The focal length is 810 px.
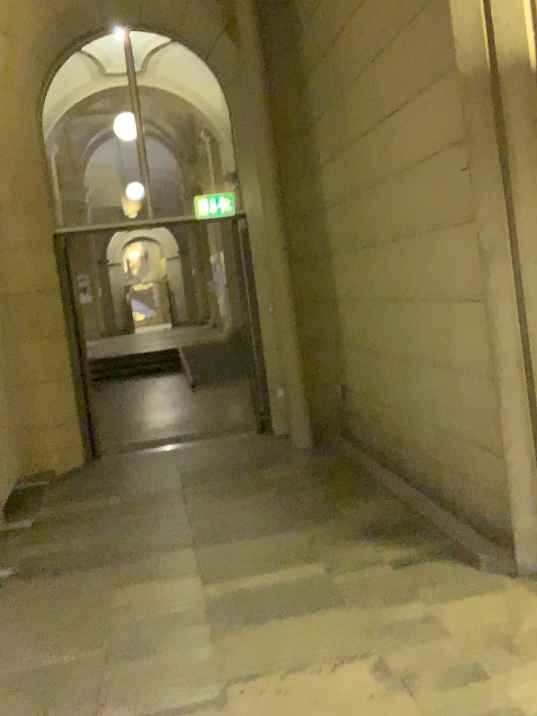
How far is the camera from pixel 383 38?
482 centimetres

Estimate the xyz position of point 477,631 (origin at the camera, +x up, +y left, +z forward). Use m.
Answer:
(-1.06, -0.82, 3.20)

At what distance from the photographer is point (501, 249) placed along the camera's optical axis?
3456 mm

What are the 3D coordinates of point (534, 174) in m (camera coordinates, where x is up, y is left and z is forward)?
(0.77, -1.12, 3.30)

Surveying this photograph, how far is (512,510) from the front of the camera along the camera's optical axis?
3637mm

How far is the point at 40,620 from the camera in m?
3.92

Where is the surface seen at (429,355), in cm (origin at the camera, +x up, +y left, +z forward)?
(1, -98, 489)

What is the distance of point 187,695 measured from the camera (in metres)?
3.02

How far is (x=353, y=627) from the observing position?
339 cm

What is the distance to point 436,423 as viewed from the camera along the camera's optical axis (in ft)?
16.0

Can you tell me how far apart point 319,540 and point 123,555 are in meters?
1.12

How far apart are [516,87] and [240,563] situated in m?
2.73

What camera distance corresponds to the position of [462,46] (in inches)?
134

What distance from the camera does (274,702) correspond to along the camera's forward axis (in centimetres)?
288
